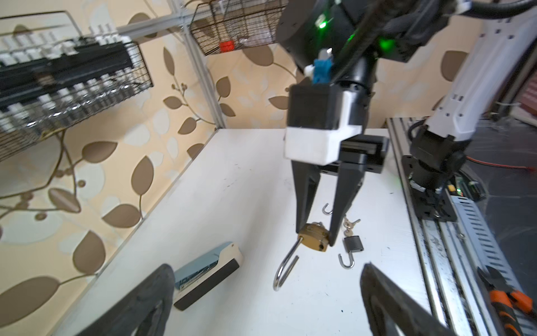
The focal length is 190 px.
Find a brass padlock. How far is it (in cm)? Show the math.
Location: (314, 233)
Endpoints: (300, 230), (328, 240)
Span in the image = sqrt((328 - 300)**2 + (240 - 230)**2) = 30 px
Physical span ~ 2.9 cm
Distance from the camera = focal length * physical span / span in the image = 190 * 2.9 / 30 = 18.4 cm
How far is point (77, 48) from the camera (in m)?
0.306
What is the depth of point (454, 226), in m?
0.387
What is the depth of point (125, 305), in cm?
6.7
